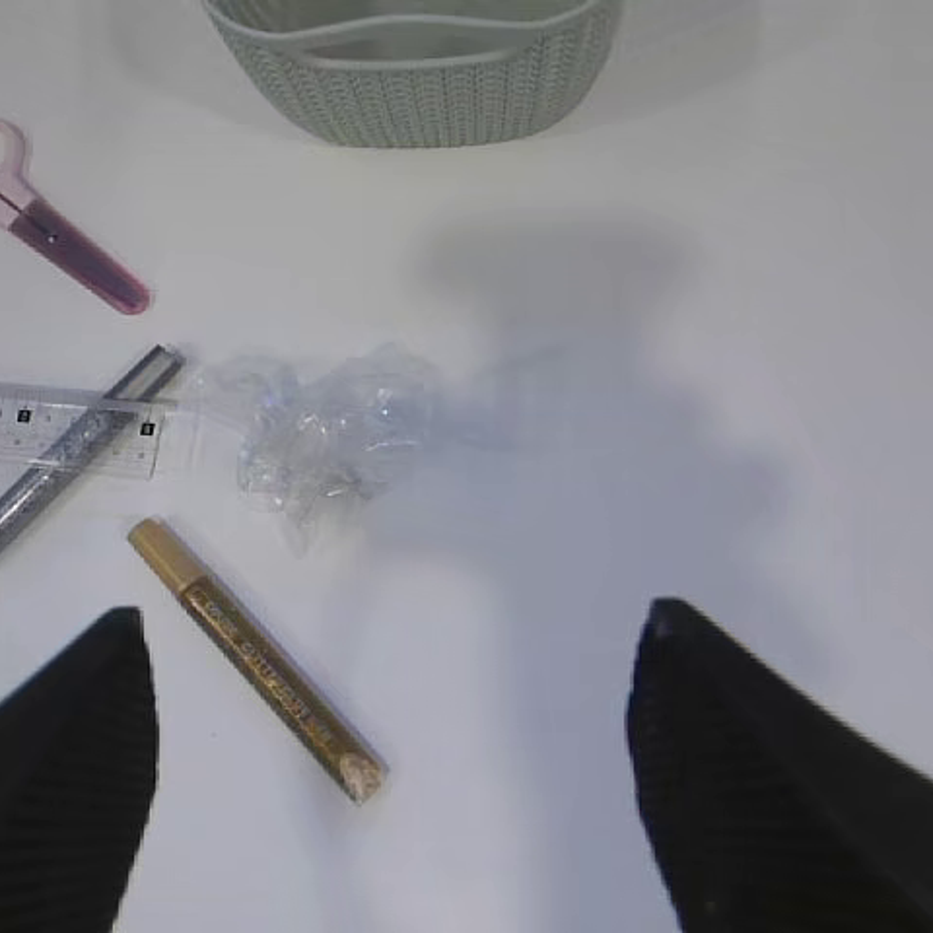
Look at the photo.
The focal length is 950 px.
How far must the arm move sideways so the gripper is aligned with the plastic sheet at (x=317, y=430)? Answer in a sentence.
I need to move sideways to line up with the plastic sheet at (x=317, y=430), and the move is 2 centimetres to the left.
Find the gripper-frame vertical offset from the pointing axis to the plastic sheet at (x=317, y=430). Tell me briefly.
The gripper should go 8 centimetres down.
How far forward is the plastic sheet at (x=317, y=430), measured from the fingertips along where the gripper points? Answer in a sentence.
The forward distance from the fingertips along the gripper's pointing direction to the plastic sheet at (x=317, y=430) is 24 centimetres.
